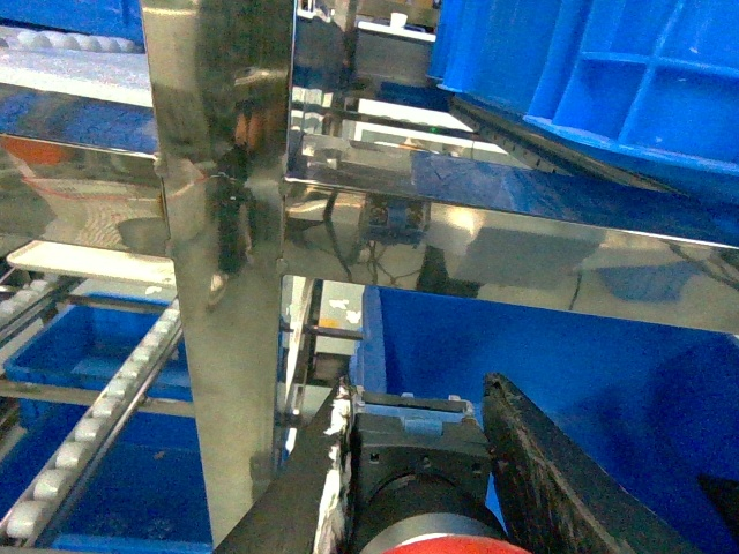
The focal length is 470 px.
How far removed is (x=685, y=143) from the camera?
134 millimetres

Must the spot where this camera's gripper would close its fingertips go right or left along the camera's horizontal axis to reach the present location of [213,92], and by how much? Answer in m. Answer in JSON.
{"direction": "left", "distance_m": 0.051}

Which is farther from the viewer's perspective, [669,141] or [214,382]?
[214,382]

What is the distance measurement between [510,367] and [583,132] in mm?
499

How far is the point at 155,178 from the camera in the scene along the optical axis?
0.14m

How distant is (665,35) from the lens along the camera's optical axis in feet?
0.39

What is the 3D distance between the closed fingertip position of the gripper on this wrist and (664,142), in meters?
0.10

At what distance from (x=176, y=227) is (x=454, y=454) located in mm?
112

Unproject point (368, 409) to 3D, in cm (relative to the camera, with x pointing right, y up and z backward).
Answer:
(-0.2, -2.4, -9.0)

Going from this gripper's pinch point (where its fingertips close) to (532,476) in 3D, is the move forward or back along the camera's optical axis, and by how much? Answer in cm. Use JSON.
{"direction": "back", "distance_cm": 2.6}

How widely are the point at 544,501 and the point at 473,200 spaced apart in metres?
0.10

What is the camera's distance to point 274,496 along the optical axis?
0.216 feet

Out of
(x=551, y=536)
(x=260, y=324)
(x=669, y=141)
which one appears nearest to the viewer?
(x=551, y=536)

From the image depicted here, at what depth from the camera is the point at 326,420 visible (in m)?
0.08

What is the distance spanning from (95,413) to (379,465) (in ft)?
1.99

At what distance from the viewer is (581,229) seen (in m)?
0.14

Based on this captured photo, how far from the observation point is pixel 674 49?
0.12 m

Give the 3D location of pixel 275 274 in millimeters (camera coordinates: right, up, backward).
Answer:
(-35, 4, -159)

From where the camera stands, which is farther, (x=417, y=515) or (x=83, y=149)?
(x=83, y=149)

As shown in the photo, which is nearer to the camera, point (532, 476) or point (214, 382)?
point (532, 476)

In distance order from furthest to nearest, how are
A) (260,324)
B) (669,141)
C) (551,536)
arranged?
1. (260,324)
2. (669,141)
3. (551,536)

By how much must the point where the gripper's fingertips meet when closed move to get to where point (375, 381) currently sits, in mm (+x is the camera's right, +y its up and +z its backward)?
(-12, -57, -289)

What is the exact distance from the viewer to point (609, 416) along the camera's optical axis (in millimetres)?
656

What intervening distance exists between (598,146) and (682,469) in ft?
2.09

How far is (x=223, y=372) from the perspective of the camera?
185mm

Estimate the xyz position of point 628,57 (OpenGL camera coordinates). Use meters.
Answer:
(0.069, 0.064, -0.130)

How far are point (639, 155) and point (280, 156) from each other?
10.1cm
